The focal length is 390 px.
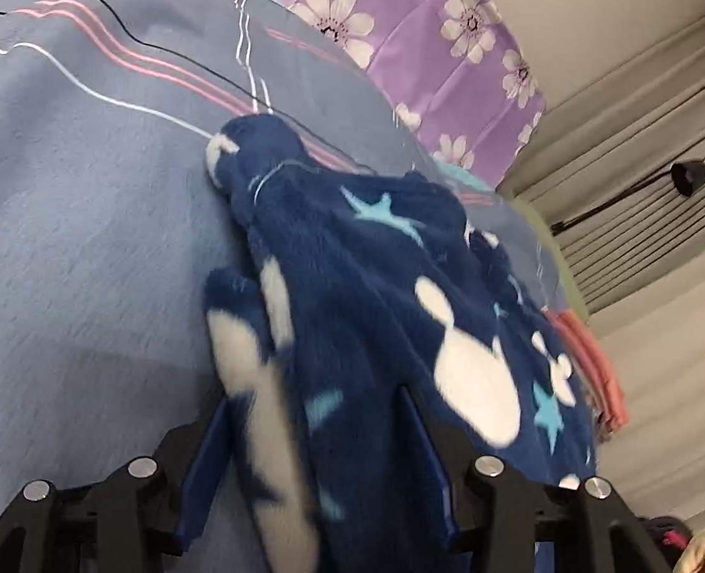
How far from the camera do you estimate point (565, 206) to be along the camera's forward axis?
54.49 inches

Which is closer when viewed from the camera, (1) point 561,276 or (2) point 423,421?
(2) point 423,421

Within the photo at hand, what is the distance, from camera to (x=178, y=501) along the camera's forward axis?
6.1 cm

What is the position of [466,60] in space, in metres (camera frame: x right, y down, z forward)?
(0.347, -0.662, 0.965)

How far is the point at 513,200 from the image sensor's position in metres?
1.367

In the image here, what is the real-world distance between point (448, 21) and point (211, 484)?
1.147 m

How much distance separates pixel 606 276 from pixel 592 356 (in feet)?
2.399

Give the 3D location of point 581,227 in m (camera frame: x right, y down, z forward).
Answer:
(0.896, -0.234, 1.306)

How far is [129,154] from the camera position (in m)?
0.144

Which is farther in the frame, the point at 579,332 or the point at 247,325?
the point at 579,332

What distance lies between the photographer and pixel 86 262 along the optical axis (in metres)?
0.110

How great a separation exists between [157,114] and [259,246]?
0.111 m

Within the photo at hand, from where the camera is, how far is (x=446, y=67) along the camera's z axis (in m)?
0.950

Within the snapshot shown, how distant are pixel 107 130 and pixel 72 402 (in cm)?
12.2

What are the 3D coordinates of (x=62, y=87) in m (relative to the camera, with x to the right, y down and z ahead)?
(-0.132, -0.095, 0.124)

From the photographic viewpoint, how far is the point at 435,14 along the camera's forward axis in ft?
2.727

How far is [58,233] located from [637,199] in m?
1.629

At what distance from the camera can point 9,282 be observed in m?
0.085

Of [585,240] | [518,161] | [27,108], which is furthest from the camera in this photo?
[518,161]

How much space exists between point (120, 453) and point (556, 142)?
178.7 cm

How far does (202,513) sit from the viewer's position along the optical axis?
0.069 meters

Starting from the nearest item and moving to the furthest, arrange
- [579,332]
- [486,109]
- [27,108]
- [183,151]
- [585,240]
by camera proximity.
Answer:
[27,108], [183,151], [579,332], [486,109], [585,240]

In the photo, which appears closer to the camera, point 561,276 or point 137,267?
point 137,267
